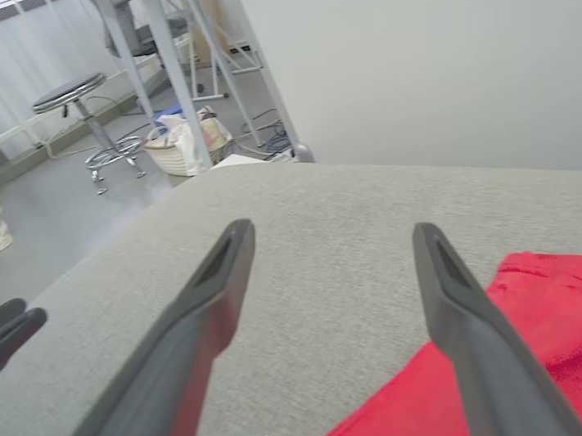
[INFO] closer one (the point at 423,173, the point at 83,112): The point at 423,173
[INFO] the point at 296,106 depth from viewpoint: 81.7 cm
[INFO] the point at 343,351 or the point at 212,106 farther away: The point at 212,106
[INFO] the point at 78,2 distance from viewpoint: 277.3 cm
